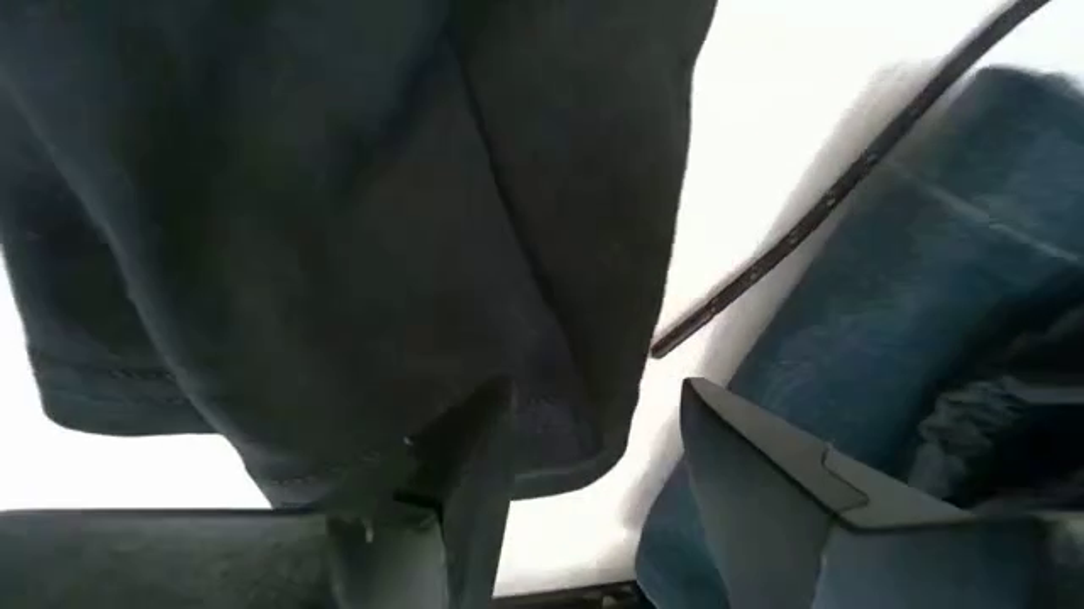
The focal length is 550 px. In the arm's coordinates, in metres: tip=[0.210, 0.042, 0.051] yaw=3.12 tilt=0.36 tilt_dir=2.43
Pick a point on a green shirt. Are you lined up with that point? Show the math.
Green shirt: at (949, 254)
Going straight down, the gripper lands at: (539, 298)
Offset right in the picture ≈ 0.101 m
Offset up in the picture ≈ 0.011 m
Picture right, in the arm's axes = (cos(yaw), sin(yaw)) = (cos(3.12), sin(3.12)) = (-1.000, 0.022)
Picture up, in the arm's axes = (-sin(yaw), cos(yaw)) = (-0.022, -1.000)
Move = offset right * picture right + offset up * picture up = 0.101 * (-1.000, 0.022) + 0.011 * (-0.022, -1.000) = (-0.101, -0.009) m
New position = tip + move = (0.210, 0.042) + (-0.101, -0.009) = (0.109, 0.033) m
Length of the move = sqrt((-0.101)^2 + (-0.009)^2) = 0.101 m
Lined up (within 0.02 m)? 0.101 >= 0.02, so no
